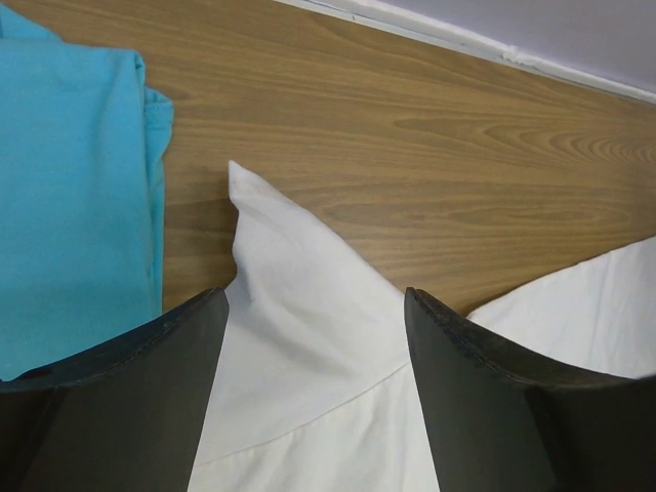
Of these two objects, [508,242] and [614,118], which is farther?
[614,118]

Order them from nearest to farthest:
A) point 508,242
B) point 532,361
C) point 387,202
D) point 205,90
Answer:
1. point 532,361
2. point 205,90
3. point 387,202
4. point 508,242

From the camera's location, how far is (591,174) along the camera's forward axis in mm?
424

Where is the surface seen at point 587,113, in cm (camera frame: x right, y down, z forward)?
(27.4, -14.7, 42.3)

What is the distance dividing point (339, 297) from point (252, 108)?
0.133 m

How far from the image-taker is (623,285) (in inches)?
17.37

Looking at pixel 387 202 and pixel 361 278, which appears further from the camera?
pixel 387 202

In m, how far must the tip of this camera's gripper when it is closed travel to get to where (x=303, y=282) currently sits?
0.093

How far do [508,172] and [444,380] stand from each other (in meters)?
0.310

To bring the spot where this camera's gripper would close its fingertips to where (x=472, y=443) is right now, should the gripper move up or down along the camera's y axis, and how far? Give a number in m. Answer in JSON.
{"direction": "down", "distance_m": 0.024}

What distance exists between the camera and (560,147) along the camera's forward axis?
0.399 metres

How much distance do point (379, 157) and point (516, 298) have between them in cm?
17.9

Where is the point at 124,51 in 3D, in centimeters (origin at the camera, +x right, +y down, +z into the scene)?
(-10.2, -9.9, 19.6)

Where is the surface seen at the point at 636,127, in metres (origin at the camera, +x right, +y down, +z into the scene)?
(0.360, -0.146, 0.468)

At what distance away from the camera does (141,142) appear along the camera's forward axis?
20.2 cm

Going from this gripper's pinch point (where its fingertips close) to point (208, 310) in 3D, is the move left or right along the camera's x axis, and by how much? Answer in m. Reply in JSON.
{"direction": "left", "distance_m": 0.034}

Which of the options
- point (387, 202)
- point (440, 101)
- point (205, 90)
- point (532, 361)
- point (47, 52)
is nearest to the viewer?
point (532, 361)

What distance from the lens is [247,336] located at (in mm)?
245

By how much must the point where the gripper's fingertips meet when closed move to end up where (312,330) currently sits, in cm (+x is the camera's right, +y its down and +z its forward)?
(-0.6, 3.4, 10.5)

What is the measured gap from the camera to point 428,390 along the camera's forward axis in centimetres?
11.9

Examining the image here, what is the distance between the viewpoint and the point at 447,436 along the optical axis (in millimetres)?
101

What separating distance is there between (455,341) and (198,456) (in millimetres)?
198

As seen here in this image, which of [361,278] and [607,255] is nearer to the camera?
[361,278]

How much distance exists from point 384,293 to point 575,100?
0.315m

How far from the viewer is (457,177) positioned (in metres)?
0.332

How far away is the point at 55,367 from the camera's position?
0.078m

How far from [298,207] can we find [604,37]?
0.343 metres
